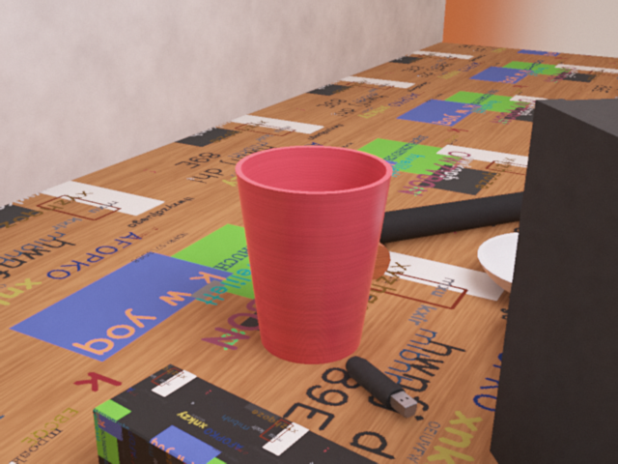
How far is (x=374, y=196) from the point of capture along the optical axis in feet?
1.277

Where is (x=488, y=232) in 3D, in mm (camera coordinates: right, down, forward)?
(147, 0, 612)

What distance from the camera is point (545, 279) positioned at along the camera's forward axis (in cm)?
29.6

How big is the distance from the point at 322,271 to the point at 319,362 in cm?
6.2

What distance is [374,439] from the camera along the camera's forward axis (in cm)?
36.5

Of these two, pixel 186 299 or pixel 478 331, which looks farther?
pixel 186 299

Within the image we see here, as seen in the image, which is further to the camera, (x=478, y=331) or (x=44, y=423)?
(x=478, y=331)

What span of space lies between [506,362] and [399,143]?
21.44 inches

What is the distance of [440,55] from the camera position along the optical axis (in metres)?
1.427

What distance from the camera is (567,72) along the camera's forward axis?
1285 mm

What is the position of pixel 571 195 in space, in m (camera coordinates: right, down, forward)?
(0.096, -0.013, 0.273)

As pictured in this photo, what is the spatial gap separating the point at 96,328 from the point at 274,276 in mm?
131

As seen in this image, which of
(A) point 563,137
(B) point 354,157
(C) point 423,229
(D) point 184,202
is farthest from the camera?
(D) point 184,202

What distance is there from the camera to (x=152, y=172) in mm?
745

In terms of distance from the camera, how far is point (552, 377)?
11.62 inches

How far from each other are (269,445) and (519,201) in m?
0.385

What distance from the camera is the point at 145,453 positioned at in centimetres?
30.7
